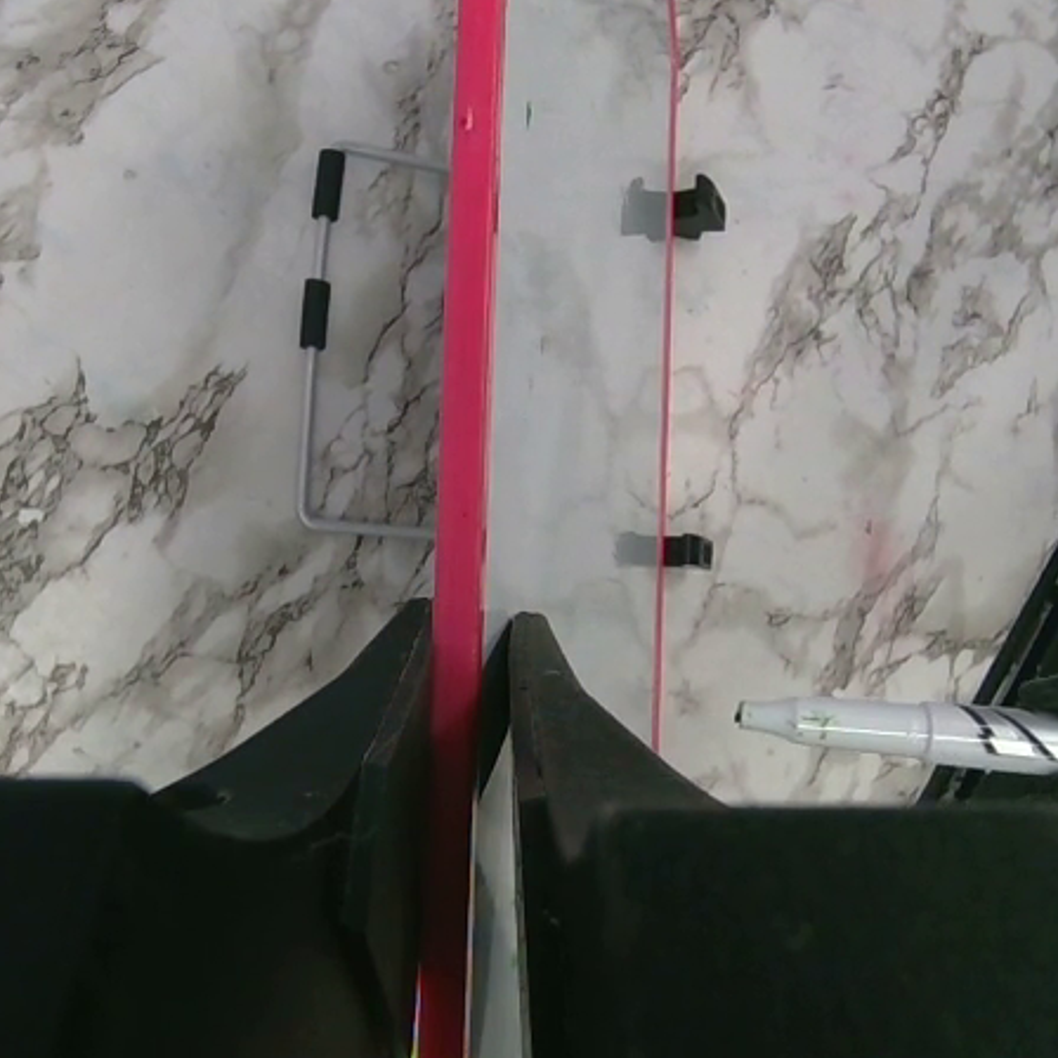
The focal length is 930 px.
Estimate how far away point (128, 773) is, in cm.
33.2
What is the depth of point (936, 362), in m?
0.47
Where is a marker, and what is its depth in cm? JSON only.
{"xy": [990, 738], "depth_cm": 14.4}
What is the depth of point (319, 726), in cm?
9.3
